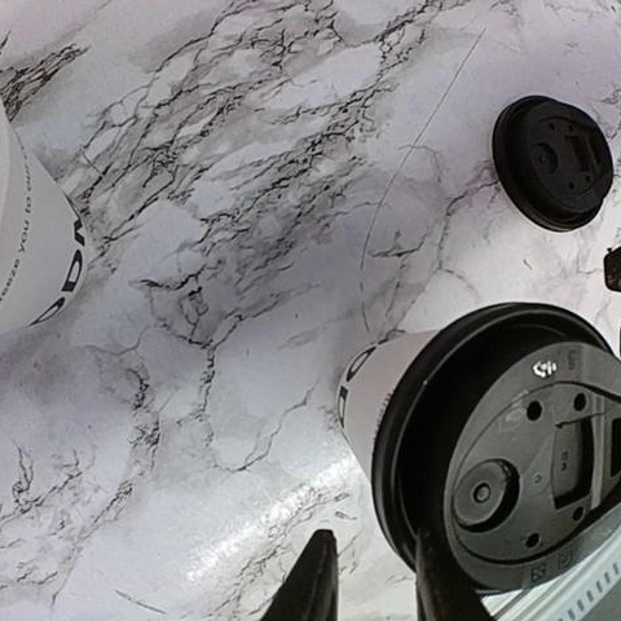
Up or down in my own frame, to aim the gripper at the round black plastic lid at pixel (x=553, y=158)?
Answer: Up.
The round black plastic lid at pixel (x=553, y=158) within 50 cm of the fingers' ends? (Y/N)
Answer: Y.
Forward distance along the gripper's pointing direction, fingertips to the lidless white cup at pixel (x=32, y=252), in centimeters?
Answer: 3.8 cm.
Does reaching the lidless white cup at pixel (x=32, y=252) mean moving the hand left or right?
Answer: Left.
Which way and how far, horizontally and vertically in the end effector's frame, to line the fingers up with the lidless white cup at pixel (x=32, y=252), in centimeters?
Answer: 10.2 cm left; 6.3 cm up.
